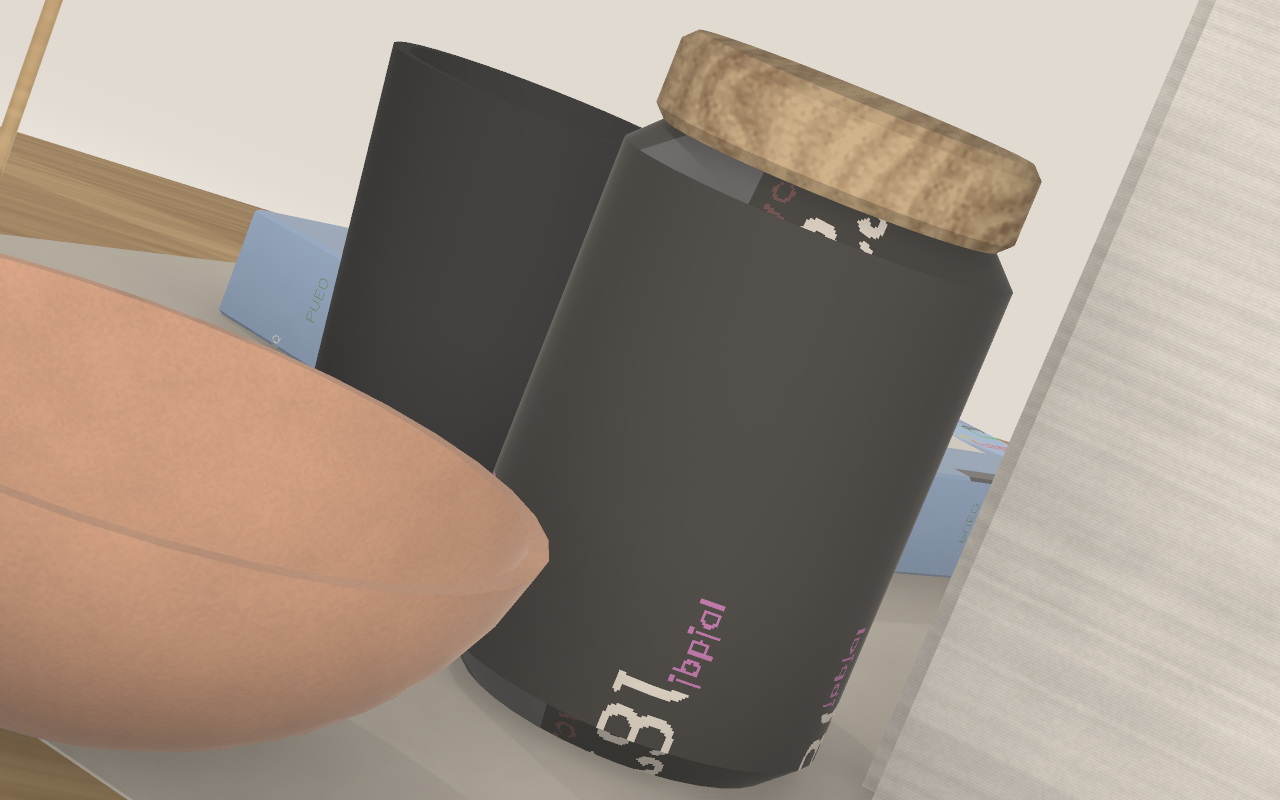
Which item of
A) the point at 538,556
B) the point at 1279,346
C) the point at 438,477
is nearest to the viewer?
the point at 538,556

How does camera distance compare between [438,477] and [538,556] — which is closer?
[538,556]

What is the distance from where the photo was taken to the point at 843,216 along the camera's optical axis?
1.300 ft

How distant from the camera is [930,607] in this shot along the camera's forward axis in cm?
61.0

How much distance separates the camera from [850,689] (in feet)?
1.68

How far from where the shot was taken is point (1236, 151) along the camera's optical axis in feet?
1.39

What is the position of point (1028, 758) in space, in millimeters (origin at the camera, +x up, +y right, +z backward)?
(-59, 64, -438)

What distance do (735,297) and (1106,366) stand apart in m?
0.07

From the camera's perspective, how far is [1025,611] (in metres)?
0.44

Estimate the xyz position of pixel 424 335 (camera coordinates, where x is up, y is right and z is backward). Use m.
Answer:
(0.012, -0.040, -0.496)

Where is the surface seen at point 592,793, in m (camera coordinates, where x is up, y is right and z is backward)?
(-0.059, -0.007, -0.397)

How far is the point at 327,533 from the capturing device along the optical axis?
0.40m

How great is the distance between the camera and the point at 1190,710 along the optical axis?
428 millimetres

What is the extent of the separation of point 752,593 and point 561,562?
30 millimetres

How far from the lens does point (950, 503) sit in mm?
634

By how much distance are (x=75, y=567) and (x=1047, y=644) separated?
0.19m

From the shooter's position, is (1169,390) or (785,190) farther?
(1169,390)

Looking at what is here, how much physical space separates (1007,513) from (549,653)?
83 millimetres

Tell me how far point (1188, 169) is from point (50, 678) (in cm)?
20.7

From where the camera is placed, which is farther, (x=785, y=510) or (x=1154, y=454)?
(x=1154, y=454)

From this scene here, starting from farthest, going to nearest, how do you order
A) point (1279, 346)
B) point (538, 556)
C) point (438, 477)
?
point (1279, 346), point (438, 477), point (538, 556)

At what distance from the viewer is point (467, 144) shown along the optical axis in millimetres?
487

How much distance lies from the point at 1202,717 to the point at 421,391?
0.16m
